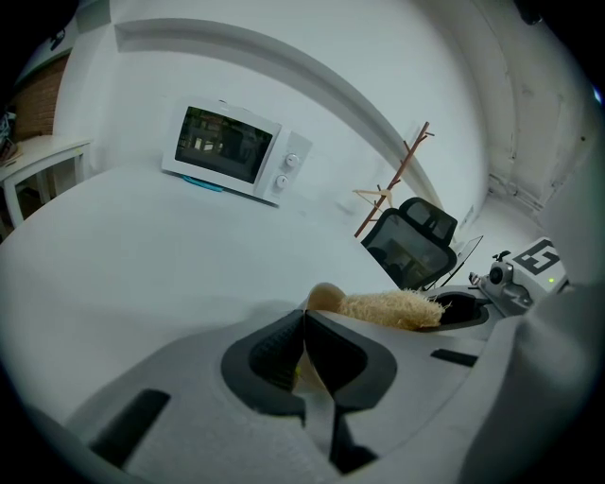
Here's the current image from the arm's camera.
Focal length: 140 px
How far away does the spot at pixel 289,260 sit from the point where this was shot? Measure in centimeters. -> 30.3 centimeters
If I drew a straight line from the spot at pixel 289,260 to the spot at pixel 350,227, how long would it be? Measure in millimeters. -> 1165 millimeters
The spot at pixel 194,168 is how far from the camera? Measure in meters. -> 0.346 meters
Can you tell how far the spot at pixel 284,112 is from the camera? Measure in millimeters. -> 667 millimeters
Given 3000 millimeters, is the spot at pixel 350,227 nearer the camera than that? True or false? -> true
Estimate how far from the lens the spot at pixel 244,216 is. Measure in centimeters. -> 35.6 centimeters
